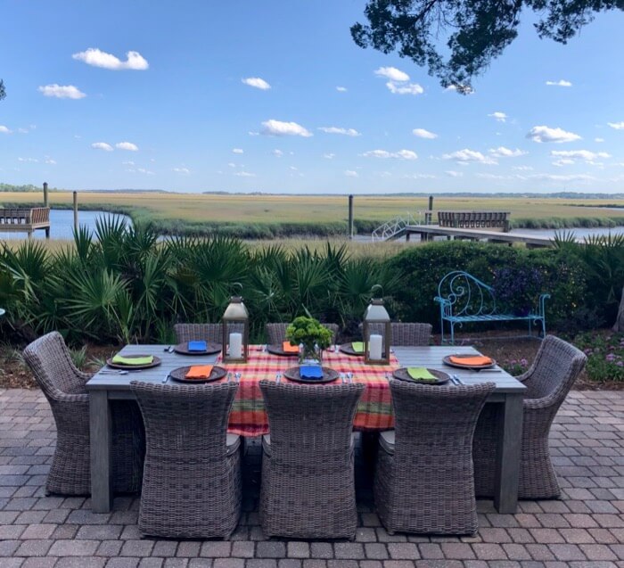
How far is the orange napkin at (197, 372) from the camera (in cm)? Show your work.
Opposite edges: (186, 373), (211, 372)
Actual size ≈ 14.1 cm
Apparent size = √((211 - 186)² + (373 - 372)²) = 25 px
Focal length ≈ 610 px
Depth = focal length × actual size / apparent size = 610 × 14.1 / 25 = 344.0 cm
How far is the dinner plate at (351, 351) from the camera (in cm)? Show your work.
Opposite edges: (339, 347), (364, 353)
Actual size ≈ 16.8 cm
Apparent size = √((364 - 339)² + (353 - 347)²) = 26 px
Depth = focal length × actual size / apparent size = 610 × 16.8 / 26 = 394.2 cm
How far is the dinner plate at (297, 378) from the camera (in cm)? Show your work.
Opposite edges: (283, 375), (339, 376)
Actual size ≈ 30.6 cm
Apparent size = √((339 - 283)² + (376 - 375)²) = 56 px
Depth = focal length × actual size / apparent size = 610 × 30.6 / 56 = 333.3 cm
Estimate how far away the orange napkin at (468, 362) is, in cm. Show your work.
Opposite edges: (450, 361), (493, 361)
Actual size ≈ 26.9 cm
Apparent size = 493 - 450 = 43 px
Depth = focal length × actual size / apparent size = 610 × 26.9 / 43 = 381.6 cm
